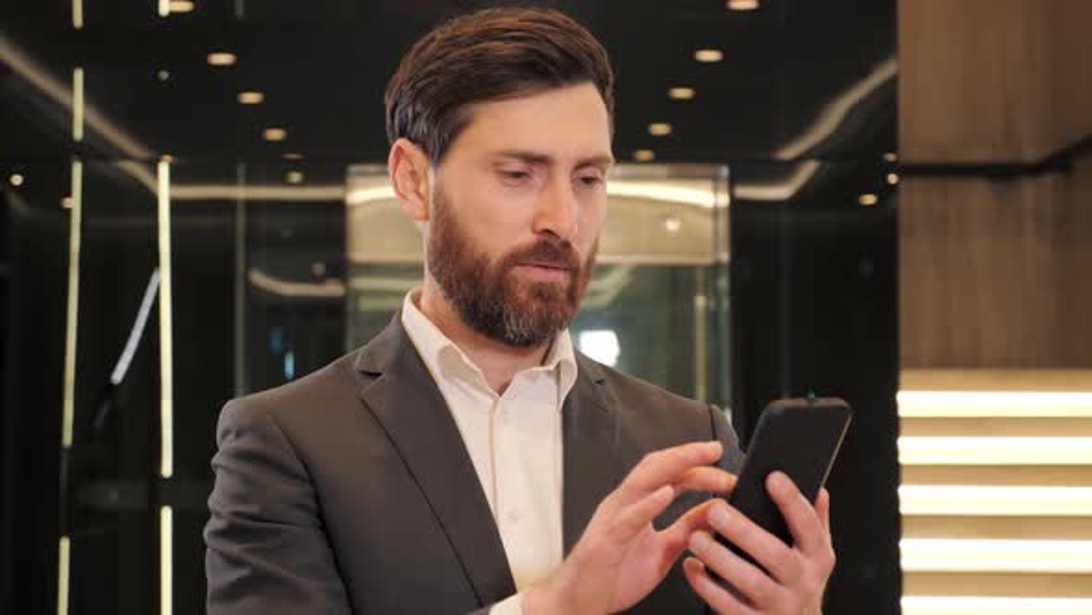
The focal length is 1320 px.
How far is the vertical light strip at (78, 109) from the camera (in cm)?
399.2
